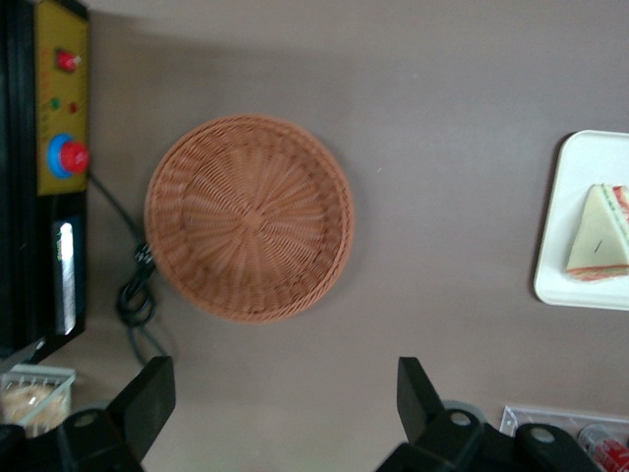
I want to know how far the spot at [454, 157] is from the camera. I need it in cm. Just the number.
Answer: 56.7
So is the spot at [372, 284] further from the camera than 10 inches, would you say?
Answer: yes
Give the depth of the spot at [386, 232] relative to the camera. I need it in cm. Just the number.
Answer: 58.9
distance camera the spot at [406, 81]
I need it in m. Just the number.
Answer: 0.548
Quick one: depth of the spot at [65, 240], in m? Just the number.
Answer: 0.504
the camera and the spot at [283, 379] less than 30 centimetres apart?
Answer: no
